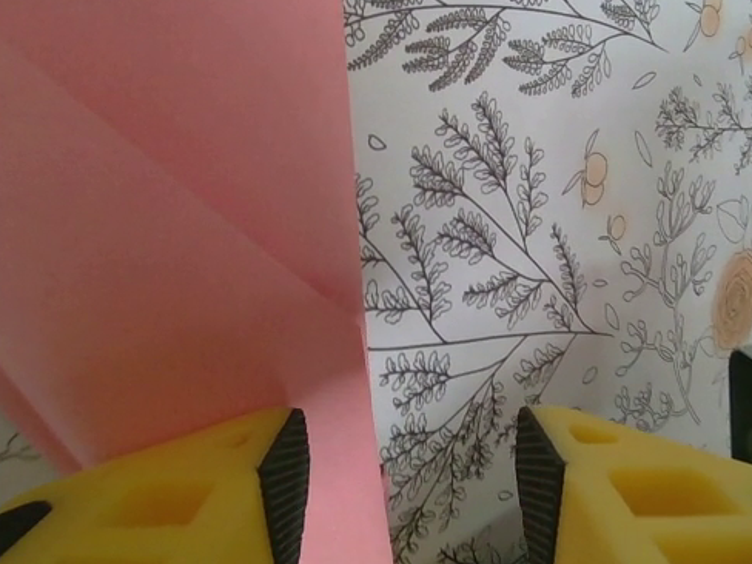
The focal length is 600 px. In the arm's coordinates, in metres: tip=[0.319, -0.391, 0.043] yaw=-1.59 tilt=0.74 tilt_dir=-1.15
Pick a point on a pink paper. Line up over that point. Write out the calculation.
Pink paper: pixel (134, 181)
Where the gripper would land: (342, 388)
Gap right in the picture ~ -0.033 m
Gap up in the picture ~ 0.040 m
Picture right, in the arm's axes = (cos(yaw), sin(yaw)) = (cos(-1.59), sin(-1.59)) = (-0.019, -1.000)
Picture up, in the arm's axes = (-sin(yaw), cos(yaw)) = (1.000, -0.019)
Move = gap right * picture right + gap up * picture up = -0.033 * (-0.019, -1.000) + 0.040 * (1.000, -0.019) = (0.041, 0.032) m
New position = tip + move = (0.319, -0.391) + (0.041, 0.032) = (0.360, -0.359) m
Length of the move = sqrt(0.041**2 + 0.032**2) = 0.052 m
Lined up before the move (within 0.02 m)? 0.052 >= 0.02, so no
